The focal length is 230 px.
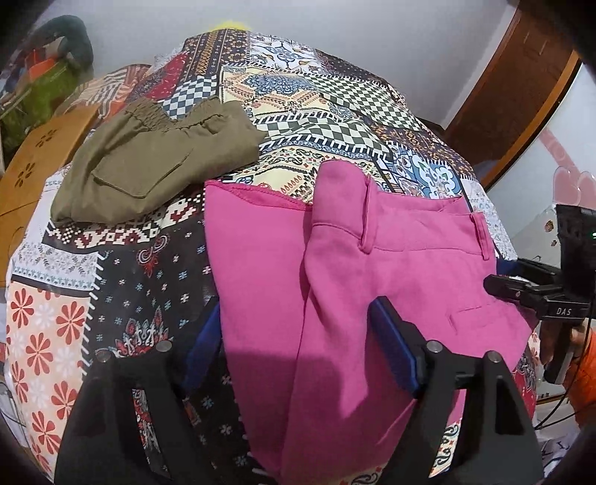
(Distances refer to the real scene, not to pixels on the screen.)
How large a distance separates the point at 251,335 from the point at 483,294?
7.22 inches

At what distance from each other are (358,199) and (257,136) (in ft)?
0.404

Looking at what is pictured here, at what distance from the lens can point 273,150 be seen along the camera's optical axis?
0.215 metres

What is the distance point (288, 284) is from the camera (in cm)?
11.4

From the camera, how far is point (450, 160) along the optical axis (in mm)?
372

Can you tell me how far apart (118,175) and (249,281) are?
0.618 ft

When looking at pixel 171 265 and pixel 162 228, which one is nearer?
pixel 171 265

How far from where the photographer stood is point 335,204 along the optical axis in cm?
12.7

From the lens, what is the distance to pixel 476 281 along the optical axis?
147mm

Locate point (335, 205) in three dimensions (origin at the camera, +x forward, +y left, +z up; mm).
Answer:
(127, -20, 20)

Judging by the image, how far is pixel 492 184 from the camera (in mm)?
1019

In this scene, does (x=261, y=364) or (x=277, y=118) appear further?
(x=277, y=118)

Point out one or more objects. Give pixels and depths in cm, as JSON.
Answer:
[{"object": "pink pants", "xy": [373, 291], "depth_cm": 11.2}, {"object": "patchwork bedspread", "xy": [335, 112], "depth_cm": 32.8}, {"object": "folded olive garment", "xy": [157, 164], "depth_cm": 19.0}]

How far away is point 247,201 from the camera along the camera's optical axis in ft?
0.461

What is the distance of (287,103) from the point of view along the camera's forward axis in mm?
306

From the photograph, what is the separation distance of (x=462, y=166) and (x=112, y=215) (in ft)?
1.864

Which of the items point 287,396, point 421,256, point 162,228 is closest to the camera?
point 287,396

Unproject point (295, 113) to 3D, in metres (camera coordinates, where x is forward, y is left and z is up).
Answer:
(0.303, 0.006, 0.188)
